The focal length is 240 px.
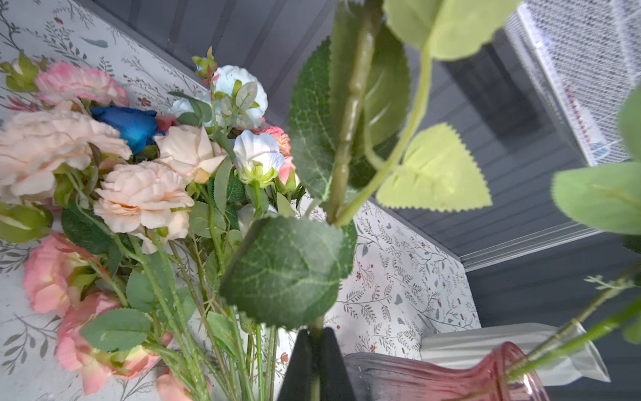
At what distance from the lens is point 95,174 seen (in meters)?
0.170

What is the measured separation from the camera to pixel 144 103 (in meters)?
0.325

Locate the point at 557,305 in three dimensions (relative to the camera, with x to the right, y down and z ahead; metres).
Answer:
(0.621, 0.256, 0.655)

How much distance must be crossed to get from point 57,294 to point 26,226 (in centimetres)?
4.8

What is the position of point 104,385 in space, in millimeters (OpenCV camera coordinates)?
(-169, 135, 185)

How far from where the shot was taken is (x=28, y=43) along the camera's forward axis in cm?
26.6

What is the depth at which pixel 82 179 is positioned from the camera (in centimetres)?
17.2

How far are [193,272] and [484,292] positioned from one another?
874 millimetres

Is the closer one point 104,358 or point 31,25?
point 104,358

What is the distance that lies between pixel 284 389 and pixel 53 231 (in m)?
0.216

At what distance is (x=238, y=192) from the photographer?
301 mm

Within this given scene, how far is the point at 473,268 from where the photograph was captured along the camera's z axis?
847mm

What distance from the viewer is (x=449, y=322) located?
60.2 centimetres

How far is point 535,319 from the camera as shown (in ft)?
2.216

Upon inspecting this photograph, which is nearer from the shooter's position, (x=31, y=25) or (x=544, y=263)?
(x=31, y=25)

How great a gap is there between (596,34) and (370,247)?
0.431m

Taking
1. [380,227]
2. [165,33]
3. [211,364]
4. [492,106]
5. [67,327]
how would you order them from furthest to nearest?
1. [380,227]
2. [492,106]
3. [165,33]
4. [211,364]
5. [67,327]

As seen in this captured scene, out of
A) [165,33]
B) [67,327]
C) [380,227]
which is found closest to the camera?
[67,327]

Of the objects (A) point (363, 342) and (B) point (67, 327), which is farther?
(A) point (363, 342)

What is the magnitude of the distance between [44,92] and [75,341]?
0.215 metres

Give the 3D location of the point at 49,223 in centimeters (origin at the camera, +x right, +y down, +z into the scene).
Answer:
(-20.0, 1.6, 17.5)

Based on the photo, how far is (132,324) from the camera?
18.5 centimetres

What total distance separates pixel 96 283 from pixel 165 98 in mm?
261
